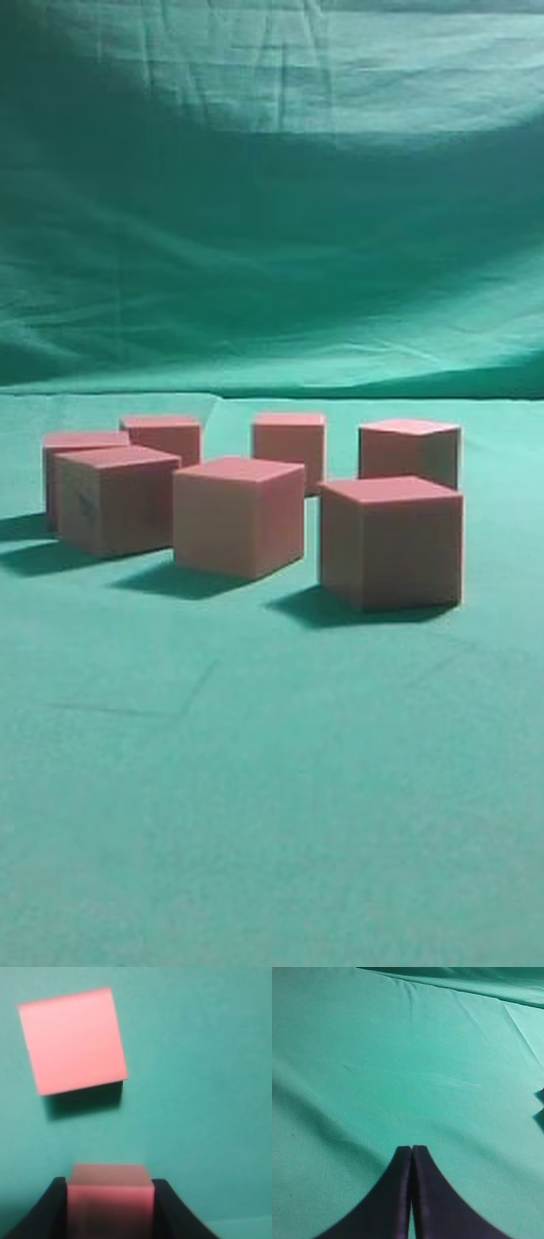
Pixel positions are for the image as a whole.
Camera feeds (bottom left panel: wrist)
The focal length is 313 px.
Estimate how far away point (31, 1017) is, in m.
0.099
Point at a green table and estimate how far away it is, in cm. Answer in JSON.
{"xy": [224, 1094], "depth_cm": 13.0}
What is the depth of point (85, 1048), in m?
0.101
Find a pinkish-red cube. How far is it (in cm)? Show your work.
Pixel: (109, 1216)
Endpoints: (67, 1217), (152, 1220)
Size in pixels = √((152 - 67)² + (1220 - 1217)²) = 85 px
True size ≈ 2.8 cm
Depth = focal length × true size / size in pixels = 313 × 2.8 / 85 = 10.3 cm
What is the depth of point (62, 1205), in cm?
10.1
